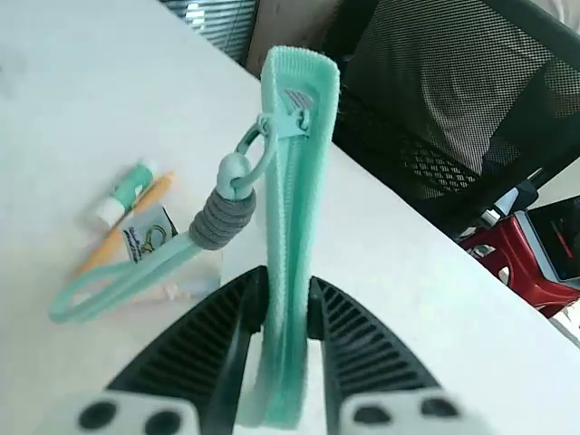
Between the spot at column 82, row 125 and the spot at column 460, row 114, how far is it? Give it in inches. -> 24.7 in.
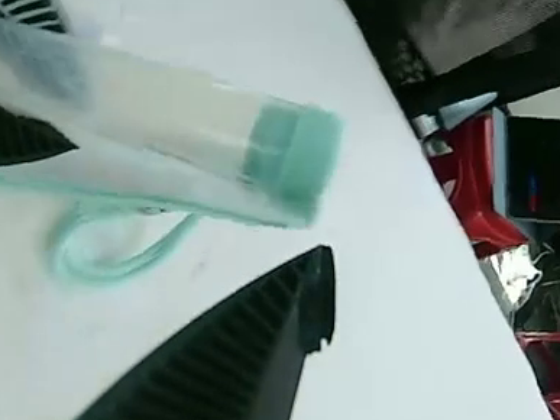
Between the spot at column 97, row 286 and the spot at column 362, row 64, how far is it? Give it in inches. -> 12.8 in.
